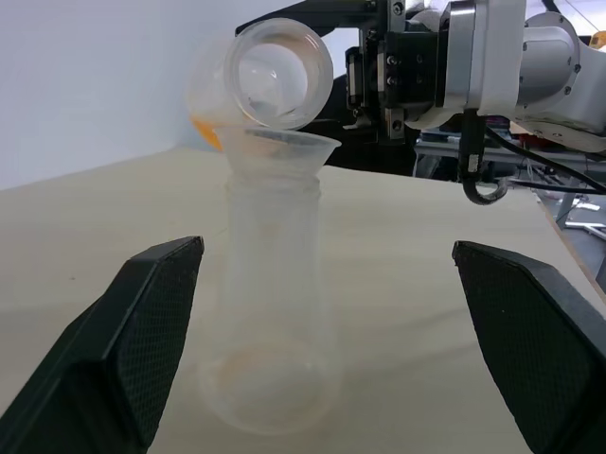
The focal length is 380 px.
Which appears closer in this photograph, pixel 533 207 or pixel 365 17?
pixel 365 17

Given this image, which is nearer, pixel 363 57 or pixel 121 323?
pixel 121 323

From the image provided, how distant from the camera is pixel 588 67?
21.9 cm

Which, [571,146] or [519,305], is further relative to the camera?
[571,146]

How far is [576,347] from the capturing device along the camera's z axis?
0.06 meters

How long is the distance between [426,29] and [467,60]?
0.03 m

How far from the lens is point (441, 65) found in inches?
6.93

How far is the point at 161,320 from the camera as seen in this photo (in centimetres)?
7.3

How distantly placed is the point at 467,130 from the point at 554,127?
0.370 feet

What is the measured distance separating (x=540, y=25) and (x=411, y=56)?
0.10 meters

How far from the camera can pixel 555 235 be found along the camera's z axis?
1.621 feet

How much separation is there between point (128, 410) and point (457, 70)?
0.18 metres

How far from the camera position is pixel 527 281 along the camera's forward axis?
71mm

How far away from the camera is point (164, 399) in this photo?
0.243 ft

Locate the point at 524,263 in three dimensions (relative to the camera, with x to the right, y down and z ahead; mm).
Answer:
(45, 7, 75)

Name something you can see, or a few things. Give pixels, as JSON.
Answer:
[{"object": "bottle", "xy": [269, 312]}, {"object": "funnel", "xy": [285, 150]}, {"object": "tilted flask", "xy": [278, 74]}]

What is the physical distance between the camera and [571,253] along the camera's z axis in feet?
1.47

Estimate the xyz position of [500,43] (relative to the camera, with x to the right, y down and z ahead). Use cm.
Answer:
(8.9, -8.4, 16.7)
